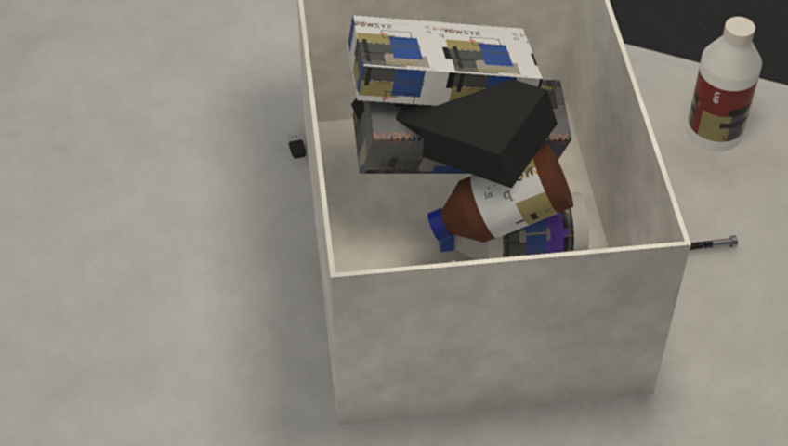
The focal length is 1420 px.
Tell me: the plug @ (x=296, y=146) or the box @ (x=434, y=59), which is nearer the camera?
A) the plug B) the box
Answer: B)
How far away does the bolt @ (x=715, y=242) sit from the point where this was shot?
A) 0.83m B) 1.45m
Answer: B)
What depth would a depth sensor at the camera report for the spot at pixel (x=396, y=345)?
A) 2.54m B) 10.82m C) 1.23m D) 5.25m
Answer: C)
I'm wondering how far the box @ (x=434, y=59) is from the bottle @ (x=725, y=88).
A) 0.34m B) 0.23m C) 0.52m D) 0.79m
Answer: A)
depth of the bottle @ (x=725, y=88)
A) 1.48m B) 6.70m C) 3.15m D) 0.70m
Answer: A)
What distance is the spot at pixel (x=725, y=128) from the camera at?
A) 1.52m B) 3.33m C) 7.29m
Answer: A)
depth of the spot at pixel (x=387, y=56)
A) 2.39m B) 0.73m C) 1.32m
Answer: C)
